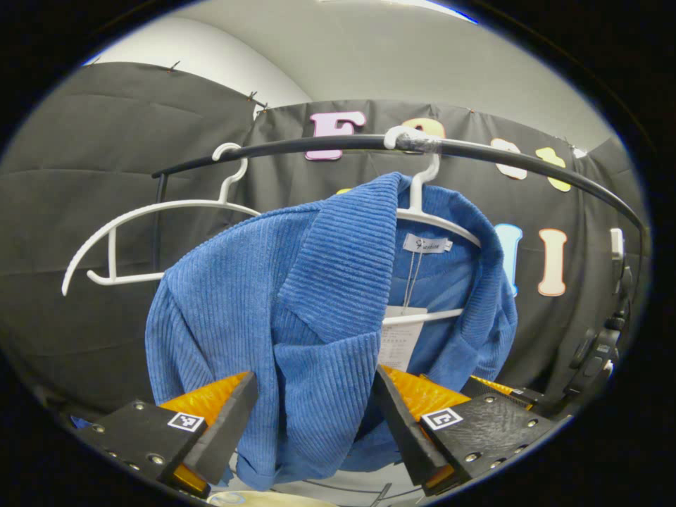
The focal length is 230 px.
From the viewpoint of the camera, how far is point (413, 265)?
20.4cm

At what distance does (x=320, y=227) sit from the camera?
0.137 meters

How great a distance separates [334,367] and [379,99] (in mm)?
1274

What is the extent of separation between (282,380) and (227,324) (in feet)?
0.227

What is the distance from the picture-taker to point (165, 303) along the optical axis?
0.373ft

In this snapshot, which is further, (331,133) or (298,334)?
(331,133)

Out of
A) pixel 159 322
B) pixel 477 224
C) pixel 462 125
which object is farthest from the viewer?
pixel 462 125

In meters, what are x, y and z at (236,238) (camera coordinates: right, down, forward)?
(-0.064, -0.011, 0.133)

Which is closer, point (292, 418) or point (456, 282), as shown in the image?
point (292, 418)

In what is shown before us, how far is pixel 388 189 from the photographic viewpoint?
14.2 cm

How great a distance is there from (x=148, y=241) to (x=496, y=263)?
0.990 meters

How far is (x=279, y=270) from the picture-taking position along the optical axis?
0.472 ft

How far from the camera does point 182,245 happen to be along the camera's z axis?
2.571 ft

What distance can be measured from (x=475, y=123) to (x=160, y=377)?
1.355 metres

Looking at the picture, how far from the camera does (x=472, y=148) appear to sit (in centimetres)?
16.1

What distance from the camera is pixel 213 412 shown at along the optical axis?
0.071 metres

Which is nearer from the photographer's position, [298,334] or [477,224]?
[298,334]

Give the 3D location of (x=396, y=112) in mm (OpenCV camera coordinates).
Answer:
(315, -784, 875)

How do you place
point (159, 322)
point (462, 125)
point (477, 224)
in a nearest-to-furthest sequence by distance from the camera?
point (159, 322) < point (477, 224) < point (462, 125)

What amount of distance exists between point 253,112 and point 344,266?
1.441 meters

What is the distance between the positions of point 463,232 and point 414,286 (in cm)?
7.8

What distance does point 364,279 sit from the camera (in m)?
0.125

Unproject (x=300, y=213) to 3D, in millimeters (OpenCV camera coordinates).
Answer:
(-25, -30, 146)
